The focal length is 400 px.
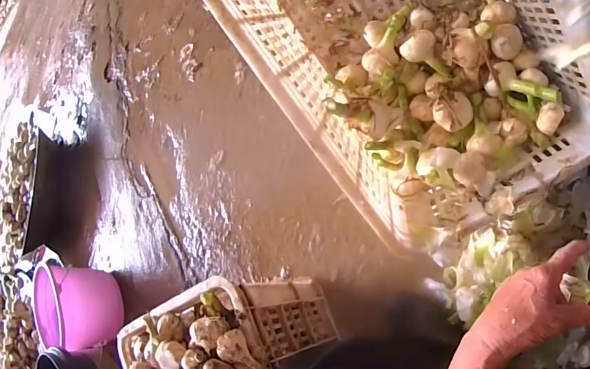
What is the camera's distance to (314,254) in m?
0.795

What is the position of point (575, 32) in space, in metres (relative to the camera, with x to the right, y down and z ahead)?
(0.227, -0.143, 0.265)

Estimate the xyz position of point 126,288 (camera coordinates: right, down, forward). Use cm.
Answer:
(-49.6, 25.8, 102.9)

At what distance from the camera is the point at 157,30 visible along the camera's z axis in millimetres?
1216

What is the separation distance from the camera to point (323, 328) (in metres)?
0.704

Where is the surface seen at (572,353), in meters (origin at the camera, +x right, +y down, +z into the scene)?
(0.440, 0.283, 0.494)

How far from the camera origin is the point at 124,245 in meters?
1.055

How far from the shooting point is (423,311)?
62.8 cm

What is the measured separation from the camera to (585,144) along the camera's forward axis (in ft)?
1.347

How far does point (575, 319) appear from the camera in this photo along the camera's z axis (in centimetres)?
25.6

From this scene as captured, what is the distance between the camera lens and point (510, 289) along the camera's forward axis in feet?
0.952

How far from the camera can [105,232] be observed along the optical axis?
1.104m
